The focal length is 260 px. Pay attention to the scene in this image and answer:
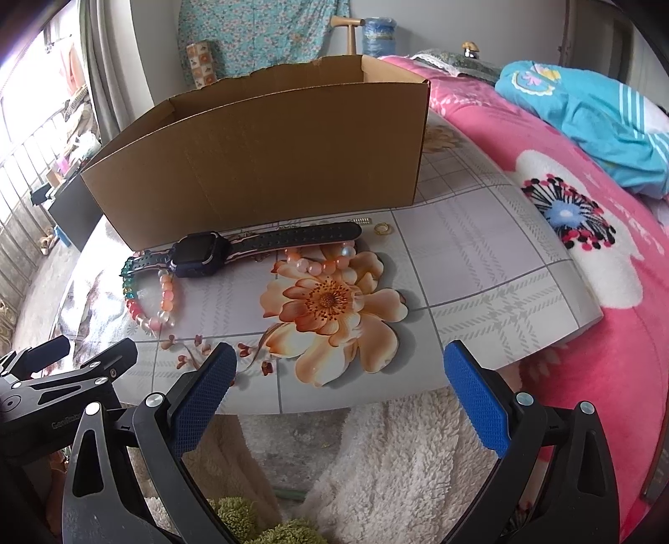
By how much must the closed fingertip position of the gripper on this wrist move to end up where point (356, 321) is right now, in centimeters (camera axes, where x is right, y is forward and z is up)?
(1.0, 5.8, 0.3)

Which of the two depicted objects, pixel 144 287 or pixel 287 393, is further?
pixel 144 287

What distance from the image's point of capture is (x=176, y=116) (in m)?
0.313

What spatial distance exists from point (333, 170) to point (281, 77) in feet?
0.812

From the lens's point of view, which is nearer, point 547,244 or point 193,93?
point 547,244

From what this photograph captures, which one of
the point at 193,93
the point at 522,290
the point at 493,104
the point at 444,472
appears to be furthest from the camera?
the point at 493,104

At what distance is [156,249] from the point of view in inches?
9.59

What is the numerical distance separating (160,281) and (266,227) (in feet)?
0.409

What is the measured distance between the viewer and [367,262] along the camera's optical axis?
0.705 feet

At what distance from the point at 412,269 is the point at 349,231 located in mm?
62

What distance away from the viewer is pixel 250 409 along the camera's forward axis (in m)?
0.151

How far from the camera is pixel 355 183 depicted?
0.720 ft

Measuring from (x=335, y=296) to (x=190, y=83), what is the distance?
2219 millimetres

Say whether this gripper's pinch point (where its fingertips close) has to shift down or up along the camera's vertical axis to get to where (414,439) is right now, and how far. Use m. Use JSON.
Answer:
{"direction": "down", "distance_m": 0.067}

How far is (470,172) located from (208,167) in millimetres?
302

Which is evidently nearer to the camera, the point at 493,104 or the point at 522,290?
the point at 522,290

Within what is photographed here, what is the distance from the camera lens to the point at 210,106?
317 mm

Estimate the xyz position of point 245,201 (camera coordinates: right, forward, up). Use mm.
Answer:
(-90, 222, 70)

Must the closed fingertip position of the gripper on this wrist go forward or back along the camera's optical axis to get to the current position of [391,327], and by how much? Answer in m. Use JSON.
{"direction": "forward", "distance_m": 0.053}

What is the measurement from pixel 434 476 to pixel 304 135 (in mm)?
257

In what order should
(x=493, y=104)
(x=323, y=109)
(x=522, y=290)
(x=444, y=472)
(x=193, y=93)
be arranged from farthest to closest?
(x=493, y=104)
(x=193, y=93)
(x=522, y=290)
(x=323, y=109)
(x=444, y=472)

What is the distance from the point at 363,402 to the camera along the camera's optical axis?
6.01 inches

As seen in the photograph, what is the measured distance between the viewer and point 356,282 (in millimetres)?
205

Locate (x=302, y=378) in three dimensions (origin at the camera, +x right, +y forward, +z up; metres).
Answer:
(-0.027, 0.164, -0.070)

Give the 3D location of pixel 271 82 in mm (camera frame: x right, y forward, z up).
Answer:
(-107, 301, 295)

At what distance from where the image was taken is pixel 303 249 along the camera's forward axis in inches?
8.84

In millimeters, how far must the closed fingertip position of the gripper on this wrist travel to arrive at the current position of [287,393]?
64
